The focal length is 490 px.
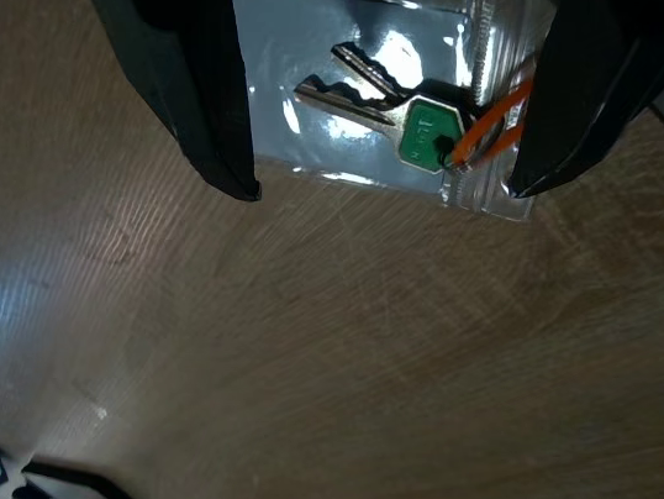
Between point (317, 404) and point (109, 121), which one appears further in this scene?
point (317, 404)

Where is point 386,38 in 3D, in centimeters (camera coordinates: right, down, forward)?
(1.5, -5.6, 13.0)

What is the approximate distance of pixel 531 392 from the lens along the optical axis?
0.663 ft

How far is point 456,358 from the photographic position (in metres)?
0.206

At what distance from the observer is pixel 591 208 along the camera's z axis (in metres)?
0.139

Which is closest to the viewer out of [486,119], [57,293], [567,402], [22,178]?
[486,119]

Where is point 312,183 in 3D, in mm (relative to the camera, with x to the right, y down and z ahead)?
(-7, -23, 172)

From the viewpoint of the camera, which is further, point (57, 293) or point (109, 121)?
point (57, 293)

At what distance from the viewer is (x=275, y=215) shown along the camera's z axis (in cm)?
19.0

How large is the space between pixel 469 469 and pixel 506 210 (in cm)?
17.5

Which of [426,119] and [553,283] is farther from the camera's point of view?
[553,283]

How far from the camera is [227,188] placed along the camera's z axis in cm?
10.1

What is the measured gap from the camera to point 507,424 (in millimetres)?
223

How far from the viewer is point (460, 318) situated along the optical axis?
0.189 metres

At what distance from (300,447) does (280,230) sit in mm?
196

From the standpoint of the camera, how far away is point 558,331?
0.175 meters

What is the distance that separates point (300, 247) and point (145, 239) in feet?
0.278

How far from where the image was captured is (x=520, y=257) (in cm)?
16.0

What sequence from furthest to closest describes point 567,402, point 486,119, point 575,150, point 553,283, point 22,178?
point 22,178 → point 567,402 → point 553,283 → point 486,119 → point 575,150

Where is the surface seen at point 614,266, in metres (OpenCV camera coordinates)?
(0.086, 0.005, 0.149)

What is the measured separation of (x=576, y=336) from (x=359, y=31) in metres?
0.126

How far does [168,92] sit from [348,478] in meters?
0.323

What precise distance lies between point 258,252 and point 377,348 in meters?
0.068
